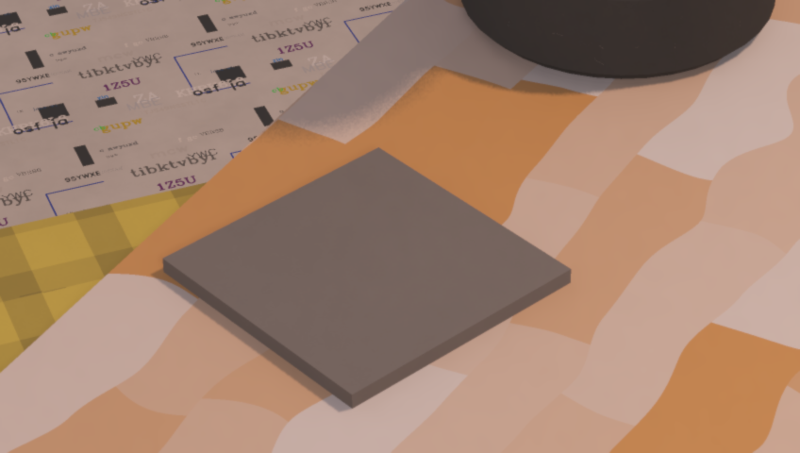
[request] Between the tile at <366, 275> and point <547, 22>, what's the distance? Use cm. Tell me briefly.
[reply] The distance is about 12.3 cm.
[request] Work out which of point <90, 99> and point <613, 32> is closer to the camera. Tell me briefly.
[reply] Point <613, 32> is closer to the camera.
[request] How much distance separates the camera from point <656, 68>? Use cm. Tell me briefly.
[reply] Around 86.3 cm.
[request] How far is point <269, 268> located from point <14, 307>? Use cm. Tell me briefly.
[reply] Approximately 7.2 cm.
[request] Taking depth into account, what's the distance between point <613, 32> and point <90, 99>? Use cm. Tell me briefly.
[reply] The distance is about 154.2 cm.
[request] From this vantage point, how far off is the tile at <366, 275>? Use cm. Tell me briefly.
[reply] 78.0 cm from the camera.
